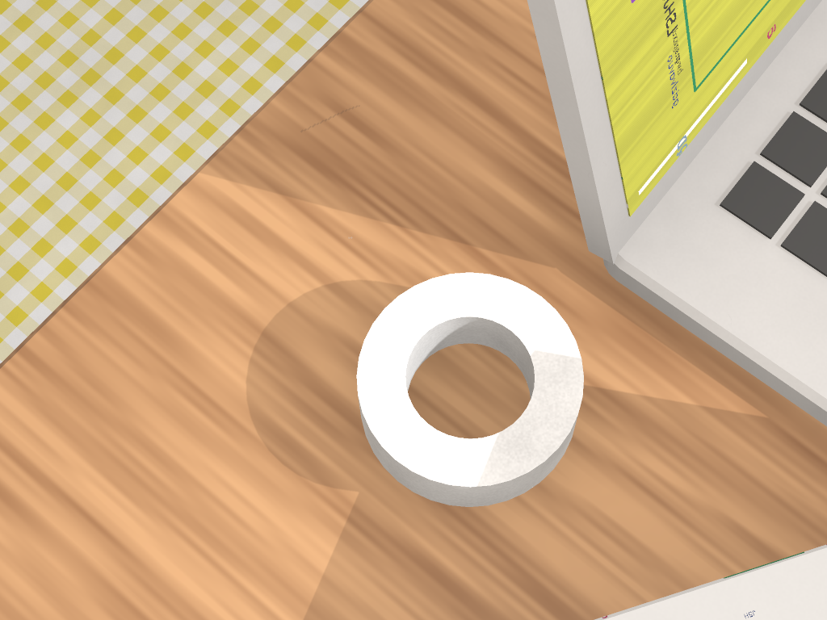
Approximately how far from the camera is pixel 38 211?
111.8cm

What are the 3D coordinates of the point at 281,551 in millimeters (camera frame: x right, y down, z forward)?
(-33, 60, 393)

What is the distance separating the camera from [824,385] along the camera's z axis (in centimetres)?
39.4

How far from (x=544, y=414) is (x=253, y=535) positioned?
79mm

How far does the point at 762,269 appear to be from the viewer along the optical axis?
1.333 ft

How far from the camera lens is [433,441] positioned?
38.3 cm

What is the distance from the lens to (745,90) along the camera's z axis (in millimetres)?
424

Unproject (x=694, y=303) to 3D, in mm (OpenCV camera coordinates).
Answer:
(72, -2, 403)

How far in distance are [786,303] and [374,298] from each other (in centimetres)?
10.7

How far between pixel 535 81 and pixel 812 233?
8.9 centimetres

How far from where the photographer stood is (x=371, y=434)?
1.268 feet

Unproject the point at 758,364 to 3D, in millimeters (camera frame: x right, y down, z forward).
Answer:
(88, 14, 399)

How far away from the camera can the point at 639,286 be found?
410mm

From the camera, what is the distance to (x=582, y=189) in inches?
15.22

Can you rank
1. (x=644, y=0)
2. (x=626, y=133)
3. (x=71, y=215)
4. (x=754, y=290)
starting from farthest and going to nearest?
(x=71, y=215) > (x=754, y=290) > (x=626, y=133) > (x=644, y=0)

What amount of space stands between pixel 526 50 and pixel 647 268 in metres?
0.08

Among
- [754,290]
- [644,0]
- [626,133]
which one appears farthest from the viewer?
[754,290]

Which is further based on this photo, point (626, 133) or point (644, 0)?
point (626, 133)

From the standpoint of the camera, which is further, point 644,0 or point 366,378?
point 366,378

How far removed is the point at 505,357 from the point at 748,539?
77 millimetres

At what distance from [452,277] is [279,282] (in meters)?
0.05

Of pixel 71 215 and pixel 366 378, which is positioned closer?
pixel 366 378

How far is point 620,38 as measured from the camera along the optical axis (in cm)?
35.4
